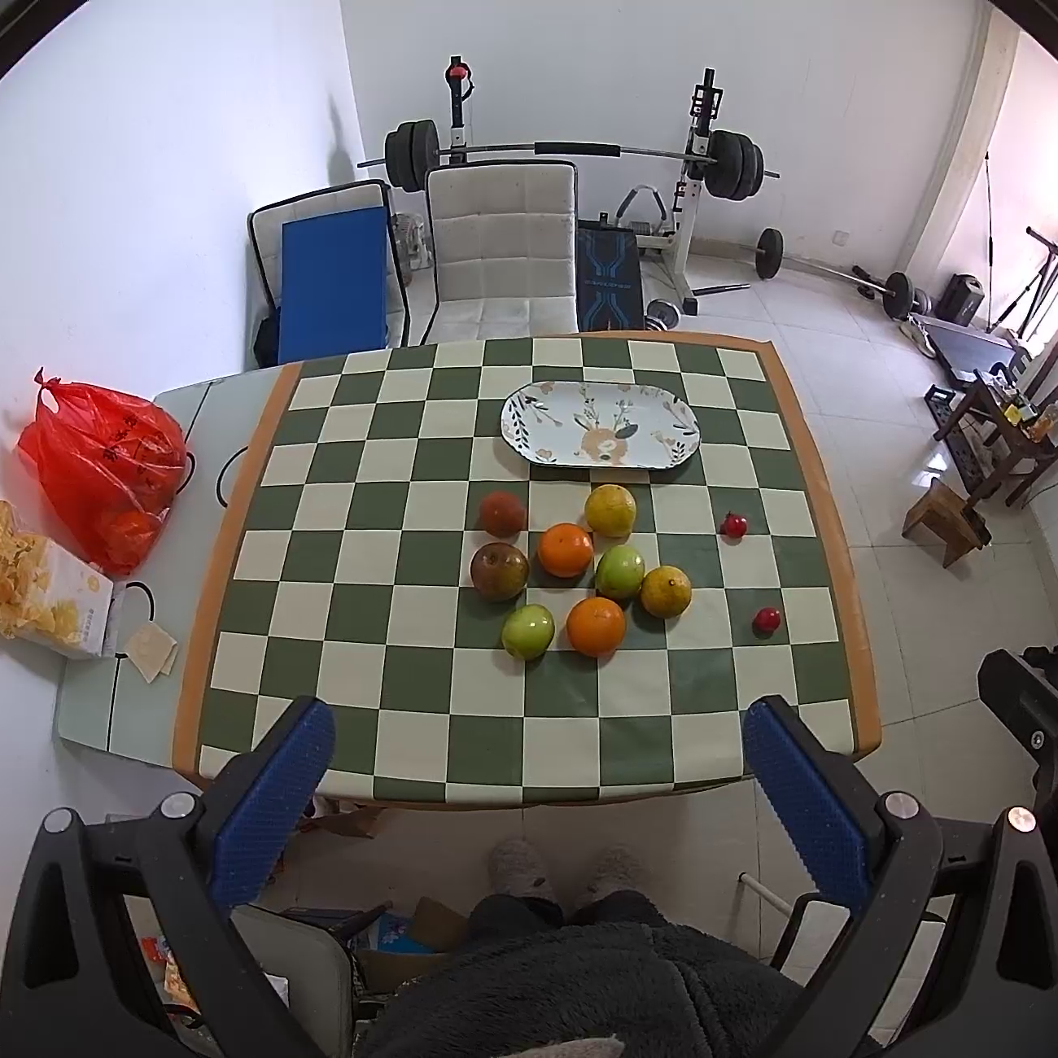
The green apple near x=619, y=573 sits 21.0 in from the camera.
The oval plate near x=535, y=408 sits 27.2 in from the camera.
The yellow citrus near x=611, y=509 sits 22.3 in from the camera.
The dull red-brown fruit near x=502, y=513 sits 22.4 in from the camera.
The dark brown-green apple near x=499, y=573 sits 21.0 in from the camera.
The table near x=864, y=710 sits 19.5 in from the camera.
